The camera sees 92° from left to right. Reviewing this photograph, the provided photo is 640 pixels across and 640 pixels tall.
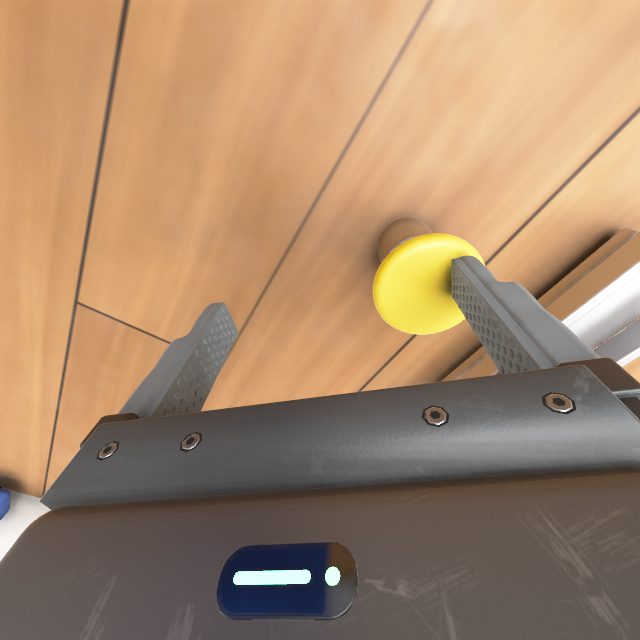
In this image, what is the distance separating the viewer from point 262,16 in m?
0.144

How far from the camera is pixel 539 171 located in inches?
6.91

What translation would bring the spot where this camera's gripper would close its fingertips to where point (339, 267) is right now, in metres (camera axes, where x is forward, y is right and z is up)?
(0.061, 0.006, 0.026)

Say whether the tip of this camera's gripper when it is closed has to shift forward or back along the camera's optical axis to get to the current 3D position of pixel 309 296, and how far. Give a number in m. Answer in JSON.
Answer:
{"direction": "forward", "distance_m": 0.075}

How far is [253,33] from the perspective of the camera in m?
0.147

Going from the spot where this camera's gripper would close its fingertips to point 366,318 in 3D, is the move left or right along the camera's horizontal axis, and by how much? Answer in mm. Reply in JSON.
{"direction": "right", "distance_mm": 29}

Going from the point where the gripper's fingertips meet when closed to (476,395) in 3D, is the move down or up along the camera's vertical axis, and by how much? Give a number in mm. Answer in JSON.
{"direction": "down", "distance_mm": 25}

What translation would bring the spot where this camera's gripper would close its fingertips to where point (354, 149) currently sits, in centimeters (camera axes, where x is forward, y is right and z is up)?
(2.1, 1.2, 8.6)

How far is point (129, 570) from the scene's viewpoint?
0.151 feet

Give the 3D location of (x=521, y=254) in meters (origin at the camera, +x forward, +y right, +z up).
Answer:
(0.203, 0.134, 0.043)

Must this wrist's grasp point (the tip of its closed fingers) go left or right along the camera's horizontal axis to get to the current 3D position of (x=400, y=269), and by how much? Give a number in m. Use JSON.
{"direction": "right", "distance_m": 0.030}

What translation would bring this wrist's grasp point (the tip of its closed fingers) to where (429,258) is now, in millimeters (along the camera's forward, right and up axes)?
(-14, 42, 17)

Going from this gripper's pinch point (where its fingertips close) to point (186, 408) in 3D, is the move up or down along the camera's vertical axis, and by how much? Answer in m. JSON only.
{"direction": "down", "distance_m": 0.043}

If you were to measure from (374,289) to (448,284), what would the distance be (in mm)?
35

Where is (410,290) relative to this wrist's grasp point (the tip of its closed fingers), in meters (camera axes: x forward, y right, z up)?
(-0.005, 0.036, 0.004)

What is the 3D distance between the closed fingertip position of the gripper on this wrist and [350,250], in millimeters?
66

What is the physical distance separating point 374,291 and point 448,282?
35 millimetres

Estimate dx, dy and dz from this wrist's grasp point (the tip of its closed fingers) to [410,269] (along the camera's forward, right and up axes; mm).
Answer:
(-11, 34, 13)

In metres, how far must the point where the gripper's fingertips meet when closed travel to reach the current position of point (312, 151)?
0.089

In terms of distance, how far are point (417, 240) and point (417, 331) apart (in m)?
0.049
